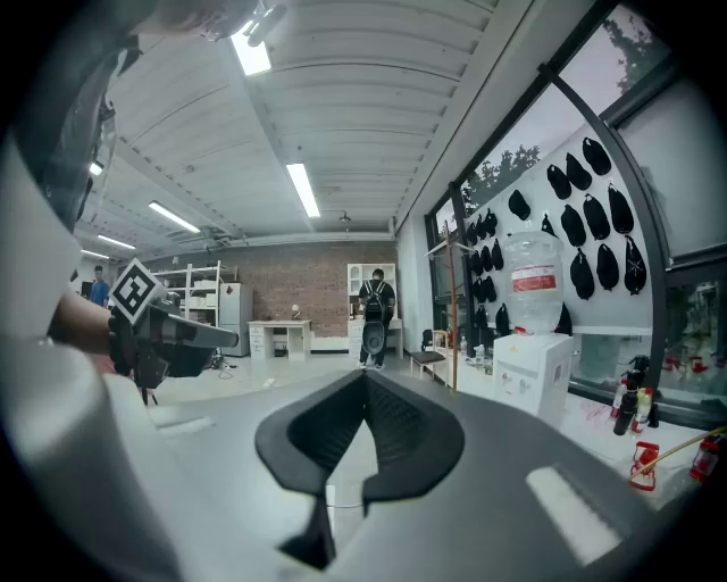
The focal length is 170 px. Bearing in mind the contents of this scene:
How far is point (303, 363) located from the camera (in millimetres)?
2910

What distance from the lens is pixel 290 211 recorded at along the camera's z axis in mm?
2878

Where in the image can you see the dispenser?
[533, 365]

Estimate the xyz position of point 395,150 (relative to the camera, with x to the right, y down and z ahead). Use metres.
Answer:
(0.345, -1.697, 1.744)

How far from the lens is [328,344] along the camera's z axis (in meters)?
3.64

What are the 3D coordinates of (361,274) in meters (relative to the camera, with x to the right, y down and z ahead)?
(-0.117, -0.312, 3.500)

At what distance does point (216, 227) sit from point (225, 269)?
1014 millimetres

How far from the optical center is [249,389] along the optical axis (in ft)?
5.62

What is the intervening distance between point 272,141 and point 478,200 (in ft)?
7.60

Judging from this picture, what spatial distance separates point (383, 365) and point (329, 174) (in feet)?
9.80

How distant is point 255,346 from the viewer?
9.961 feet

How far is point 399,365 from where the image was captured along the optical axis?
8.977 ft

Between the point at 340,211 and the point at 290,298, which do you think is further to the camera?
the point at 290,298

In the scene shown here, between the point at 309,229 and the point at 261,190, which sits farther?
the point at 309,229

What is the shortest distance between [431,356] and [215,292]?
13.718 feet

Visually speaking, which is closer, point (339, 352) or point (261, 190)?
point (261, 190)

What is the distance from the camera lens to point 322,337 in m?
3.65

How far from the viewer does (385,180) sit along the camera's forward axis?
2.30 m
